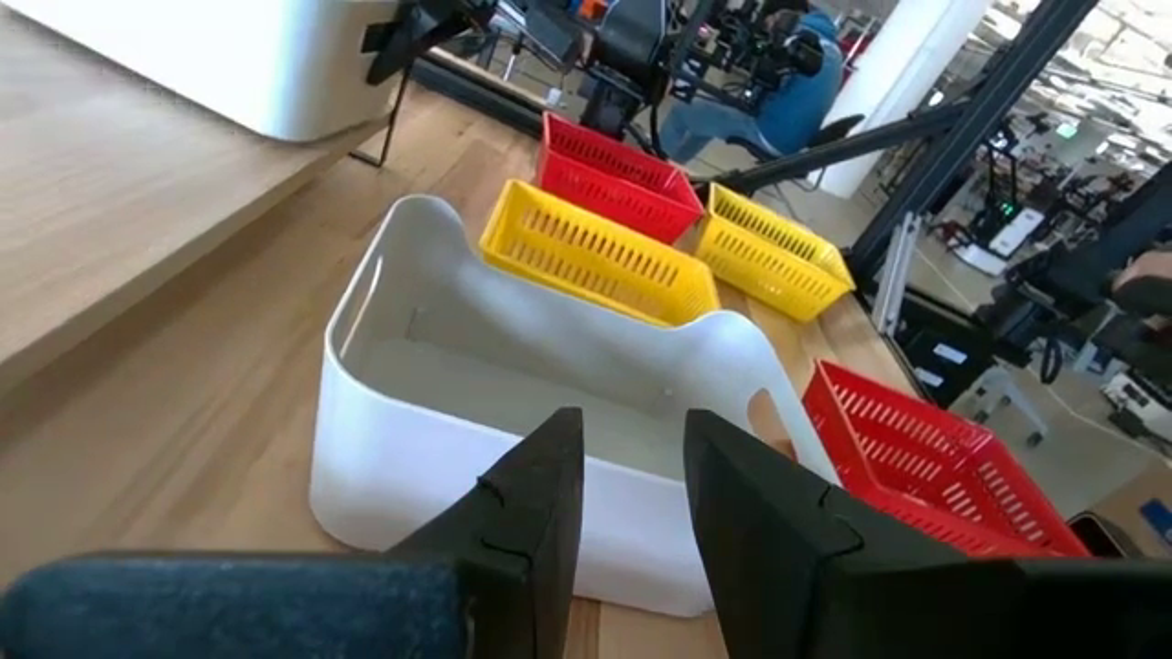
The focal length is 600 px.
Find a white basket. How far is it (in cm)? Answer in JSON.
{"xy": [466, 348], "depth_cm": 32.9}
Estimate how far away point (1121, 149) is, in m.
3.99
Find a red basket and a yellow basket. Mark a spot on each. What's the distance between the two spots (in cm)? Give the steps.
Red basket: at (629, 185), depth: about 50.3 cm
Yellow basket: at (762, 253), depth: about 54.3 cm
Gap across the image: about 13.5 cm
Depth gap = 54.3 - 50.3 = 4.0 cm
Total distance = sqrt(gap across the image^2 + depth gap^2) = sqrt(13.5^2 + 4.0^2) = 14.1 cm
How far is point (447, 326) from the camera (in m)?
0.32
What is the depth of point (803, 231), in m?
0.62
